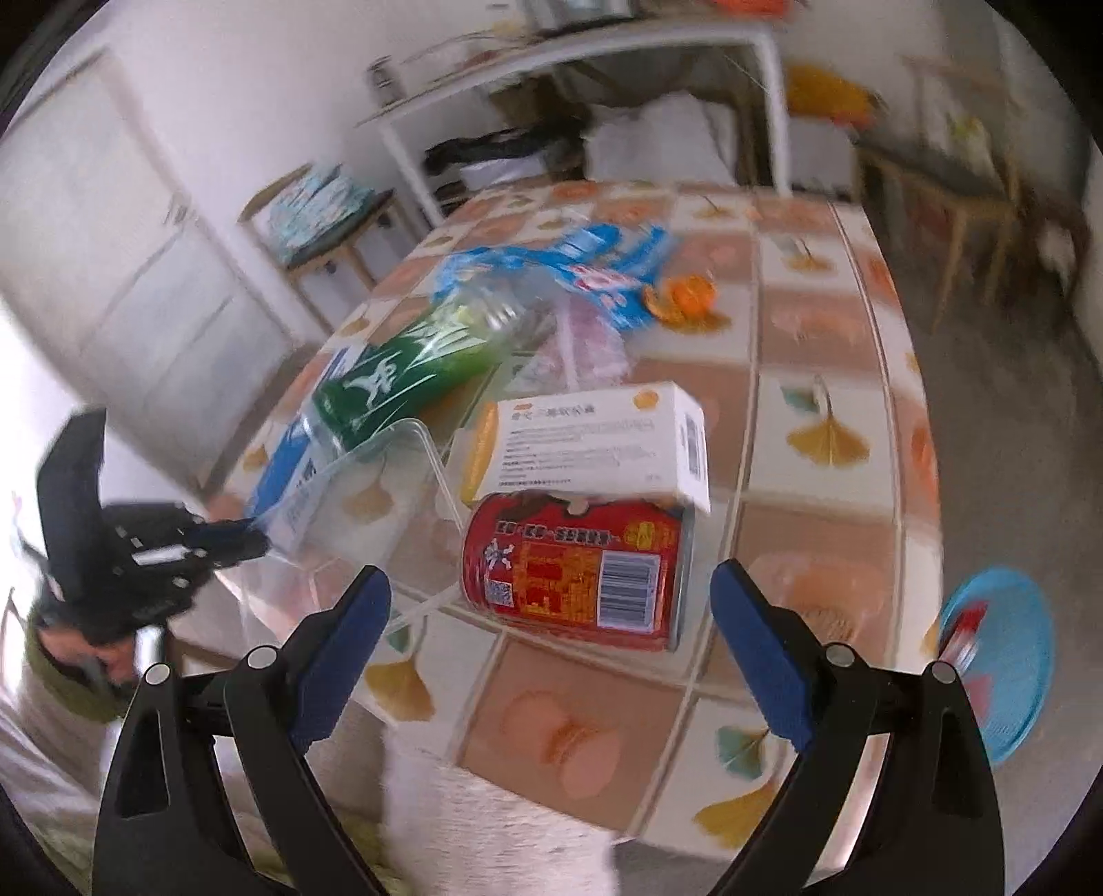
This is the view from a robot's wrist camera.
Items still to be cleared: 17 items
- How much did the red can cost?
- Can't tell from the photo.
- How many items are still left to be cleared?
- 17 items
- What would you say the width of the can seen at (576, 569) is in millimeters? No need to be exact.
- 47 millimeters
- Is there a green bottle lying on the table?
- Yes, a green bottle is lying on the table.
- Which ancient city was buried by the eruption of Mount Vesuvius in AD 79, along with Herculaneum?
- Pompeii
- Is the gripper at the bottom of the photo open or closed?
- The gripper is open.
